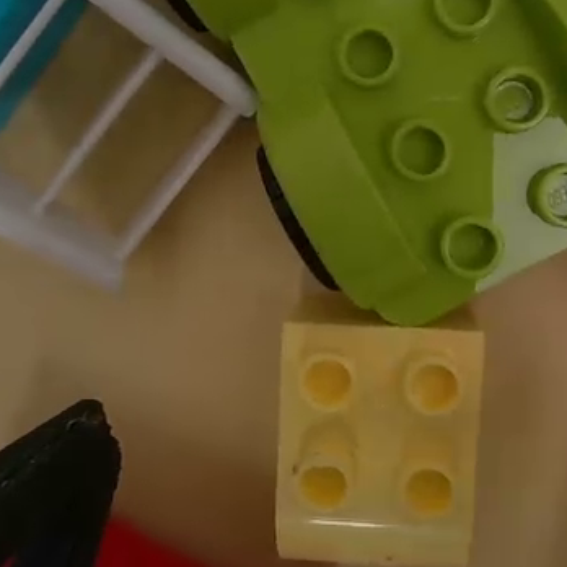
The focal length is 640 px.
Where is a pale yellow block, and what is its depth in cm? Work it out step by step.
Location: (378, 442)
Endpoints: (279, 427), (475, 437)
Apparent span = √((475 − 279)² + (437 − 427)²) = 196 px
True span ≈ 3.2 cm
Distance from the camera = focal length × true span ÷ apparent span = 640 × 3.2 ÷ 196 = 10.4 cm
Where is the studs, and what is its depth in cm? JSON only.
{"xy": [430, 385], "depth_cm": 10.3}
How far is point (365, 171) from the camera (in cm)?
9.0
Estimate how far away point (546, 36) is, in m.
0.095
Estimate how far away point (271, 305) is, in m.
0.123
